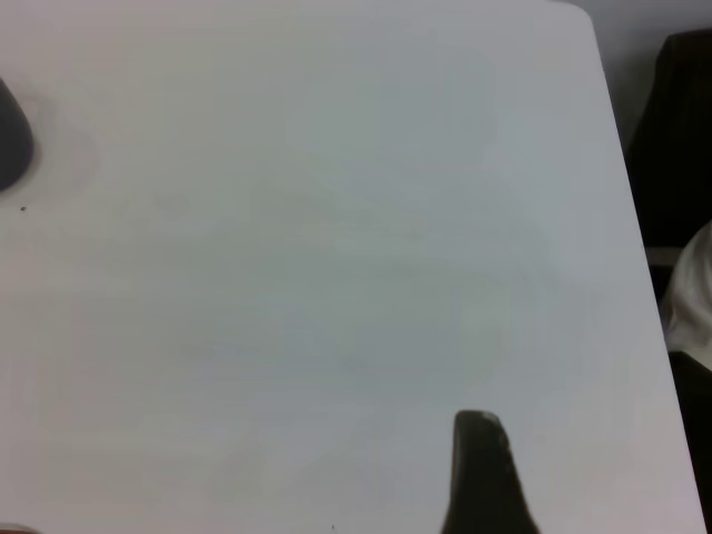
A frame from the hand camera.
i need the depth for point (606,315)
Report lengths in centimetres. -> Somewhere near 54.9 centimeters.
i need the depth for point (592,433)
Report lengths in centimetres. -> Somewhere near 49.6 centimeters.
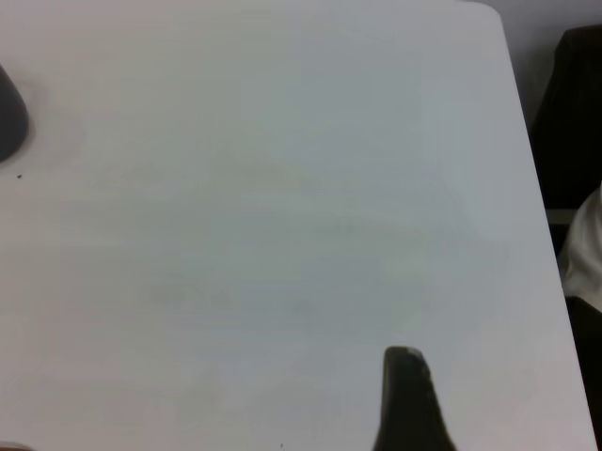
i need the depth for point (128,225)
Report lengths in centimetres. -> Somewhere near 54.1 centimeters.
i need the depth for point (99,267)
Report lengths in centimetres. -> Somewhere near 51.6 centimeters.
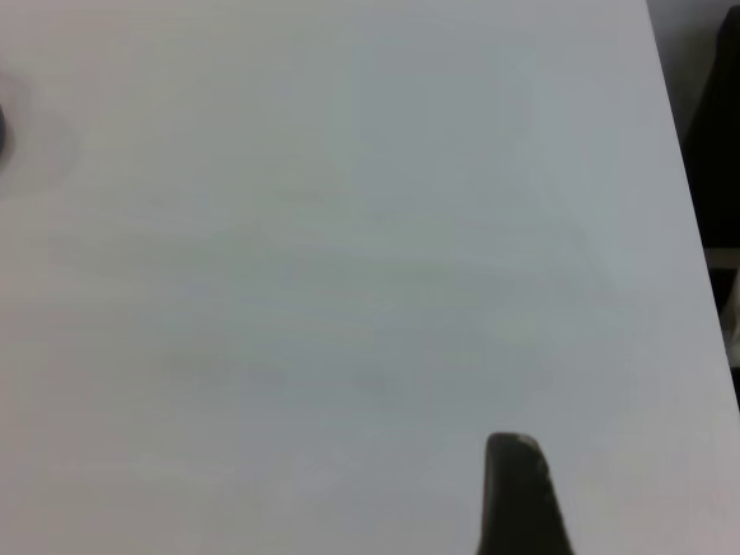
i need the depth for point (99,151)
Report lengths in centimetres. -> Somewhere near 59.1 centimeters.
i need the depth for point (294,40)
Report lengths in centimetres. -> Somewhere near 67.2 centimeters.
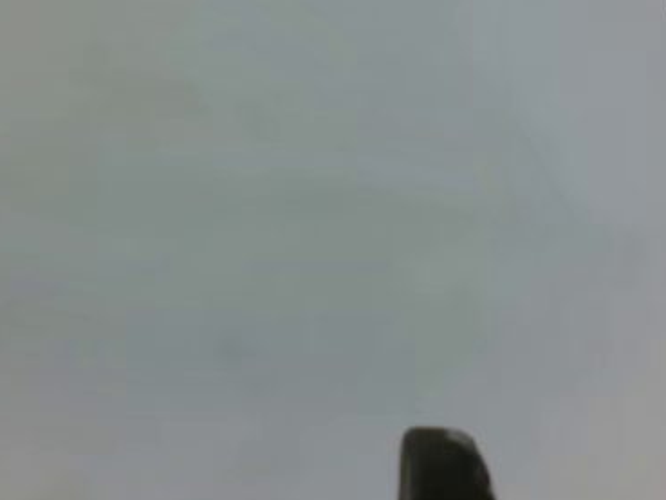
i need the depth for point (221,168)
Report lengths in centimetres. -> Somewhere near 55.8 centimeters.
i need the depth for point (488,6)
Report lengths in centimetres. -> Somewhere near 64.0 centimeters.
